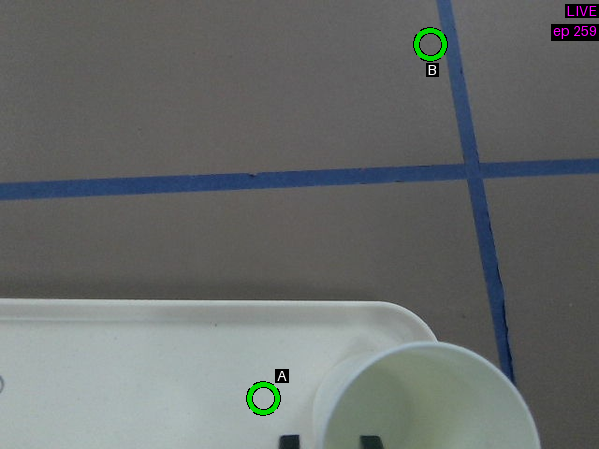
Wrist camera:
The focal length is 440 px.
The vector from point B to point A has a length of 23.6 centimeters.
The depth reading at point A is 22.2 centimeters.
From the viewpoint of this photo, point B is 28.0 centimeters away.
